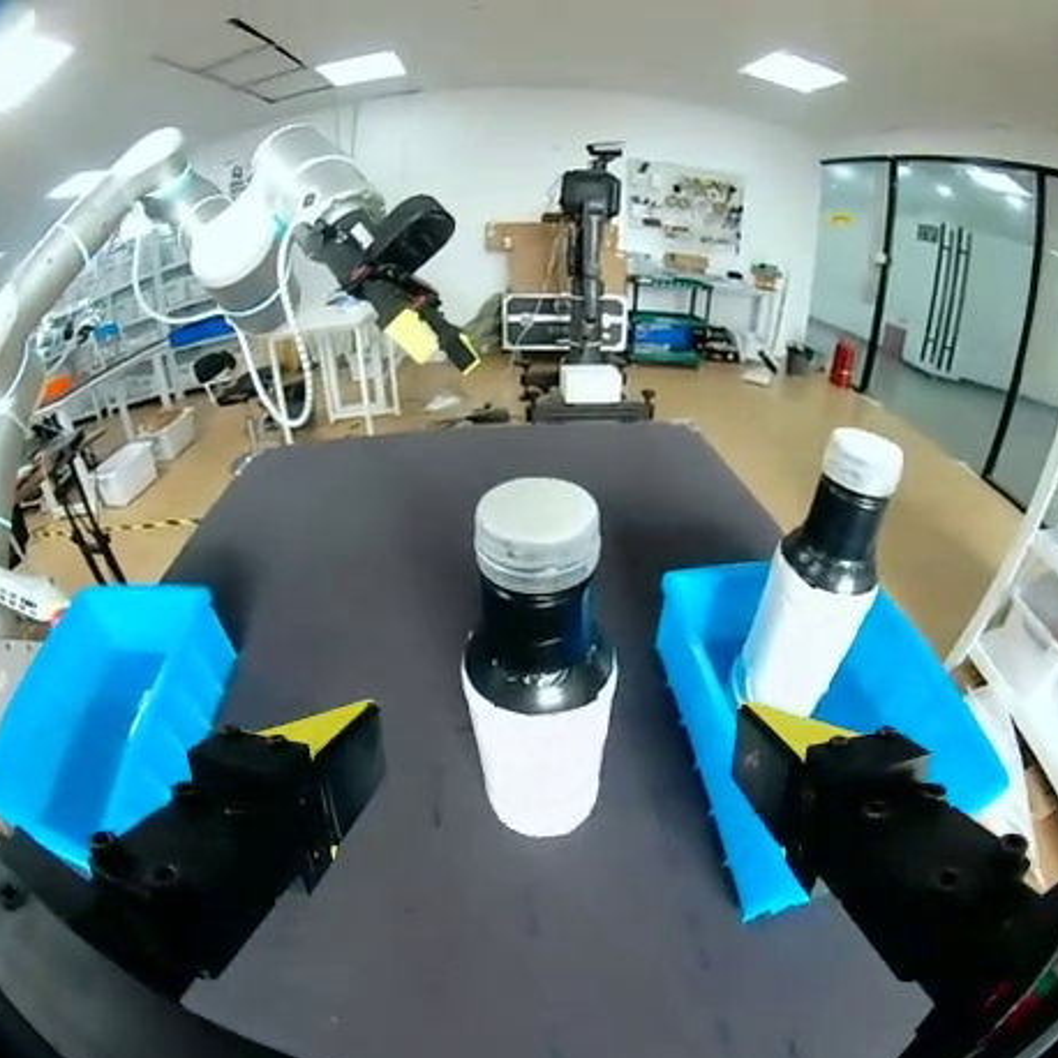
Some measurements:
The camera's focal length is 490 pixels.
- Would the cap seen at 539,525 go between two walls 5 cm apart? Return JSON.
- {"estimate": true}
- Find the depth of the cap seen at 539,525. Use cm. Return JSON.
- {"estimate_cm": 14.5}
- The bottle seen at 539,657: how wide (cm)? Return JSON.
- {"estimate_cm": 5.6}
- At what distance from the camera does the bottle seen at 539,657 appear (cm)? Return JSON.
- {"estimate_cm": 16.4}
